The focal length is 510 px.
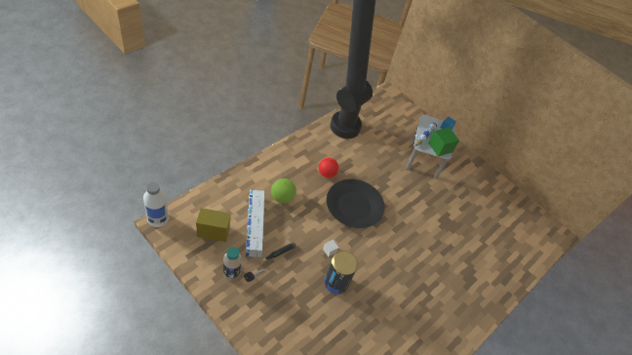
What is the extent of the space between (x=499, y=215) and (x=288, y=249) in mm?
689

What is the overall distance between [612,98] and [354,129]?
2.419ft

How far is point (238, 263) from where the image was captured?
126.7 centimetres

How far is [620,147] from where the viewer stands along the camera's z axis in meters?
1.361

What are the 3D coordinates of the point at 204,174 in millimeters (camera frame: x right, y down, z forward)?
(-550, -16, 2547)

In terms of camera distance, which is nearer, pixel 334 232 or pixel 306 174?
pixel 334 232

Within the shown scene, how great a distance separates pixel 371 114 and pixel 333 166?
0.333 metres

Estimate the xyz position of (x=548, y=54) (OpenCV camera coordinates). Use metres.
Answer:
(0.633, -0.336, 1.393)

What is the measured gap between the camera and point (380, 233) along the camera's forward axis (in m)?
1.484

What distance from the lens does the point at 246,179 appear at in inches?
60.08

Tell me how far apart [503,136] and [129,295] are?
5.160 ft

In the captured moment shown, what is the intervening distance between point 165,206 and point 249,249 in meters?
0.243

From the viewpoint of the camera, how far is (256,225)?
4.564 feet

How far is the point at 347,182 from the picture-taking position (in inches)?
61.37

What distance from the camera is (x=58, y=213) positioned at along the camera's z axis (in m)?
2.293

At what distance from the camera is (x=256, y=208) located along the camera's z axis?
1426 mm

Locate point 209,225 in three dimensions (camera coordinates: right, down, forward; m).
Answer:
(-0.276, 0.125, 1.334)

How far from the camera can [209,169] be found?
101.16 inches

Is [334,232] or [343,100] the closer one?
[334,232]

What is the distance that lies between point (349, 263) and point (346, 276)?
3.2 cm
